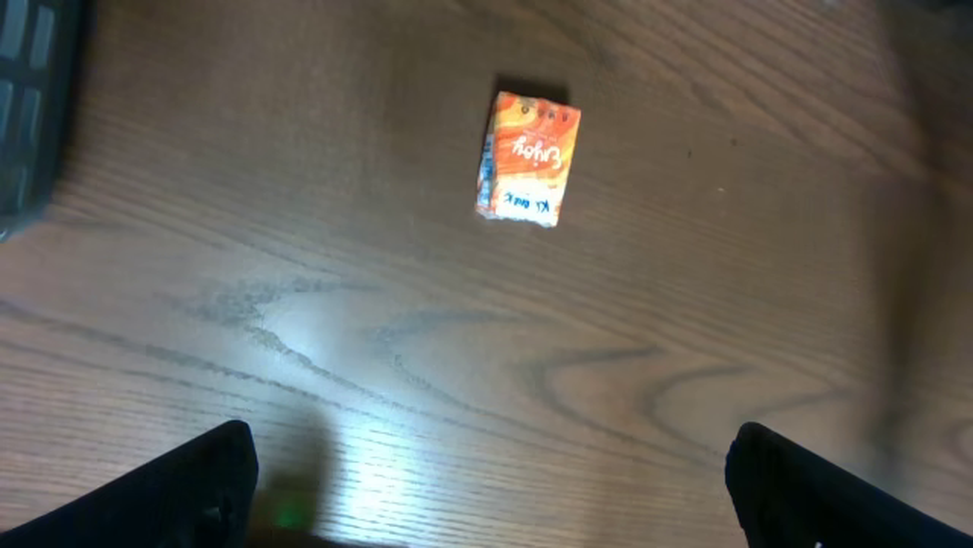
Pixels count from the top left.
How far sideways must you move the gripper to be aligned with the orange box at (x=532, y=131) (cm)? 2.6 to the right
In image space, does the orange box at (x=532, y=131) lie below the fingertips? no
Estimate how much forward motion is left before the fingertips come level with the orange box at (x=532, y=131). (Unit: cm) 23.4
